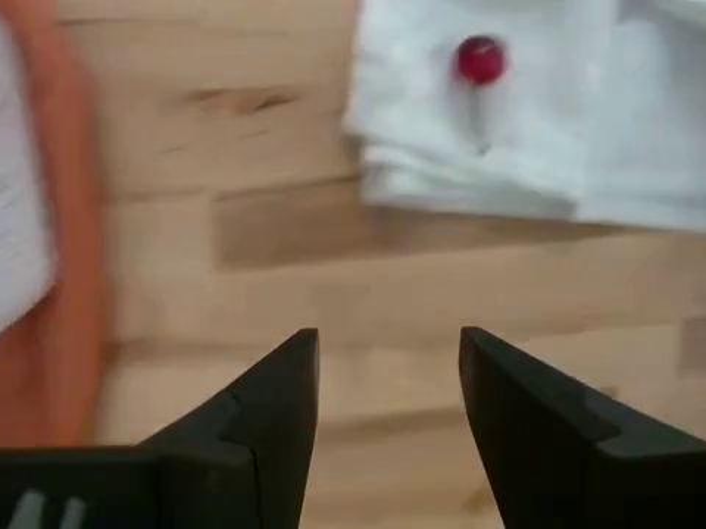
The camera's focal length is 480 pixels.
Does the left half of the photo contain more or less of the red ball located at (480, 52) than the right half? less
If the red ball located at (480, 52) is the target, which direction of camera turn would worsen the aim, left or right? left
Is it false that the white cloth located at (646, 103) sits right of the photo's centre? no
